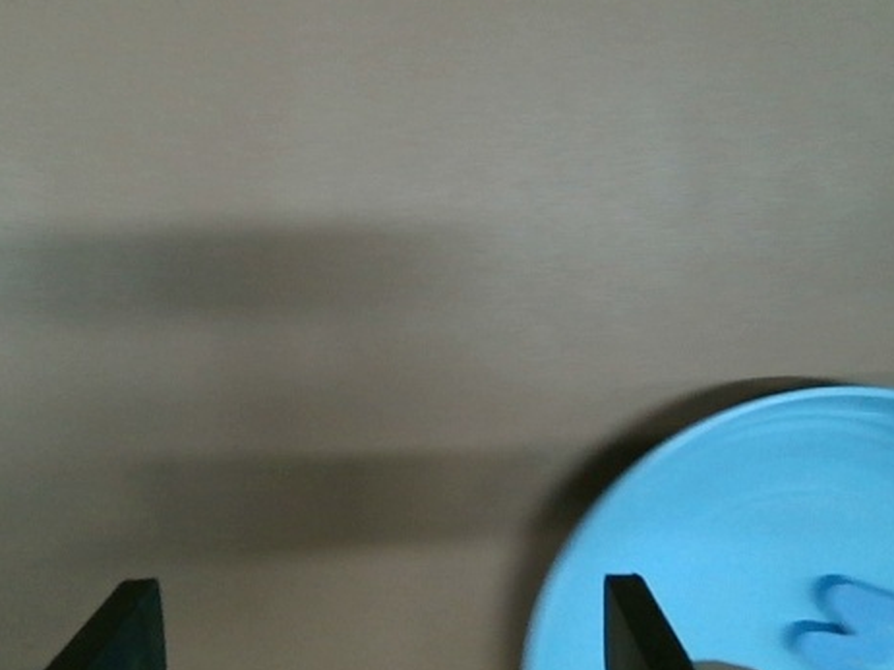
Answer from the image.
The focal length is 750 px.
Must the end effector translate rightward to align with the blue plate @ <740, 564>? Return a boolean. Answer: True
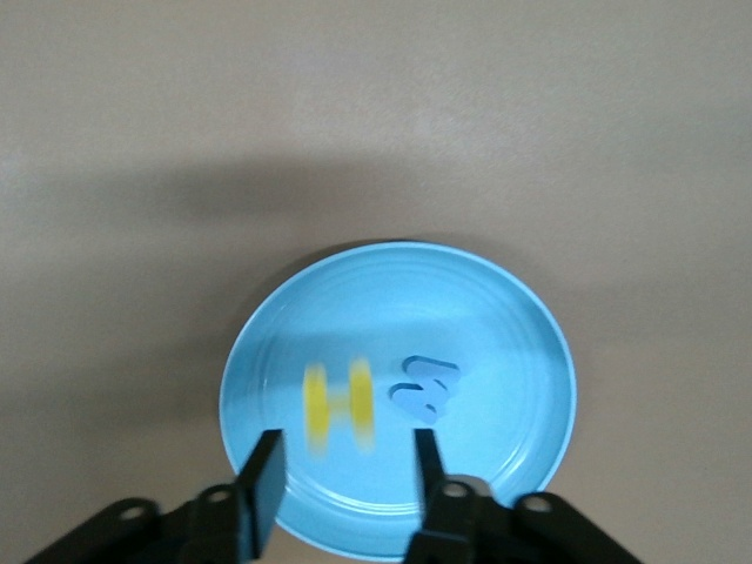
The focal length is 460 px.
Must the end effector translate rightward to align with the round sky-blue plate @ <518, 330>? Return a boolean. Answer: True
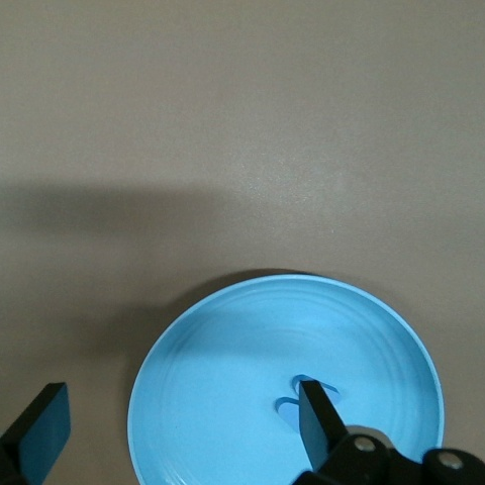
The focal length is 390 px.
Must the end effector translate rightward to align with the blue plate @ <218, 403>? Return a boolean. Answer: True
